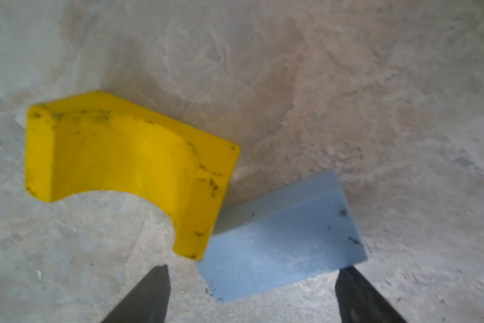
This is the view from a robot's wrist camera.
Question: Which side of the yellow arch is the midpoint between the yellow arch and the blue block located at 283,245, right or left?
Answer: right

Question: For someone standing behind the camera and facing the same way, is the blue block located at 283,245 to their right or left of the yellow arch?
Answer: right

